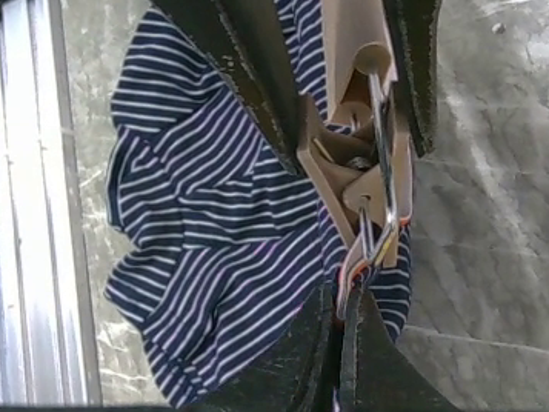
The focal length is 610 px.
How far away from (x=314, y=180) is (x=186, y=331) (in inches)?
7.29

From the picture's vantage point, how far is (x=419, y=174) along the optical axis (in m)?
0.273

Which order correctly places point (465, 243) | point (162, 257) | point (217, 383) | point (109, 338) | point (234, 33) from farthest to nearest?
point (109, 338)
point (162, 257)
point (217, 383)
point (465, 243)
point (234, 33)

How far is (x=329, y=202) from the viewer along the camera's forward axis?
150 mm

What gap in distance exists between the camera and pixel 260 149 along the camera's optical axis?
0.310 m

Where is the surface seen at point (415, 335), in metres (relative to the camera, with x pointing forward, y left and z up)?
(0.262, -0.063, -0.058)

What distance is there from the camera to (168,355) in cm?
31.7

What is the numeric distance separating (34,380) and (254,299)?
0.532ft

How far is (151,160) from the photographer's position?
0.334 m

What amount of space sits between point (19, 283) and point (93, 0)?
0.591 ft

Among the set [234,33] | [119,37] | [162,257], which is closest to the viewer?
[234,33]

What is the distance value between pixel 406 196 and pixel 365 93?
0.030 meters

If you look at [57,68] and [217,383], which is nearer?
[217,383]

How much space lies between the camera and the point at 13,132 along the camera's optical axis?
1.359ft

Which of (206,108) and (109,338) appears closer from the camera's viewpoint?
(206,108)

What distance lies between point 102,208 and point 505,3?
246 millimetres

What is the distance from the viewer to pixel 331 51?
0.171 metres

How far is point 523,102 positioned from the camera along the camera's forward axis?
9.93 inches

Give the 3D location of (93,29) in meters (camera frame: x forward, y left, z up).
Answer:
(0.394, 0.110, 0.108)

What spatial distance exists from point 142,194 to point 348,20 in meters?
0.192

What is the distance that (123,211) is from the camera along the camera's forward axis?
33.2cm

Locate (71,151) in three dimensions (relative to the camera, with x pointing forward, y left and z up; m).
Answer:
(0.388, 0.121, 0.033)

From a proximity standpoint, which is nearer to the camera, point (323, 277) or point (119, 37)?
point (323, 277)
